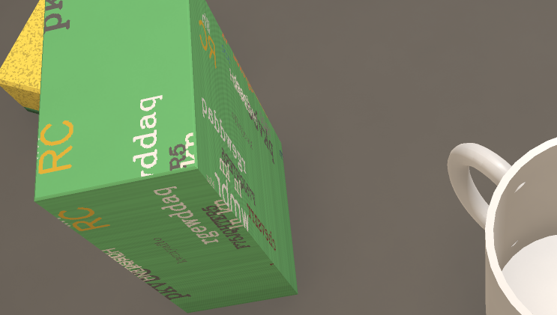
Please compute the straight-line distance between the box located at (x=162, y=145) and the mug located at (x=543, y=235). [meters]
Roughly 0.212 m.
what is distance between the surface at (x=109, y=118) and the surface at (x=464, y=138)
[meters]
Estimated: 0.219 m.
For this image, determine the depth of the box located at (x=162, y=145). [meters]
0.276 m from the camera.
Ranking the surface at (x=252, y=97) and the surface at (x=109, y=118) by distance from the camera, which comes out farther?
That's the surface at (x=252, y=97).
